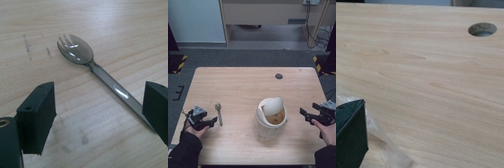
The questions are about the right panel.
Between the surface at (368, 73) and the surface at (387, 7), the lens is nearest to the surface at (368, 73).
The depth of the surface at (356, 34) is 19 in.
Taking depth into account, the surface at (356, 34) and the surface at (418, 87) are 9 in apart.
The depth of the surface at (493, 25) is 16 in.
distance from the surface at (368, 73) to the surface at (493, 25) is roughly 9 in
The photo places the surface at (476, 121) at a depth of 10 in.
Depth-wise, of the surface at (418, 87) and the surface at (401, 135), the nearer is the surface at (401, 135).
